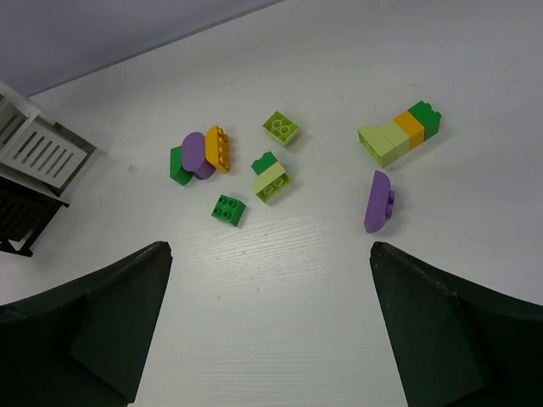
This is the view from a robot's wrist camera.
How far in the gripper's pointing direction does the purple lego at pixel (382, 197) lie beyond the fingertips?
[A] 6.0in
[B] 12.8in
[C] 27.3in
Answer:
A
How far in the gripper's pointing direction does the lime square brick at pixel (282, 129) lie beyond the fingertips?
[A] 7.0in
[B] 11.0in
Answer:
B
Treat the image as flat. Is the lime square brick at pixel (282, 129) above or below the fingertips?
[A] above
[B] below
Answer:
A
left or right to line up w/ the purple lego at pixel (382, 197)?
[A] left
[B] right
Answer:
B
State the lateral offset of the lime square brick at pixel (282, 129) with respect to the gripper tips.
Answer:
right: 0.6in
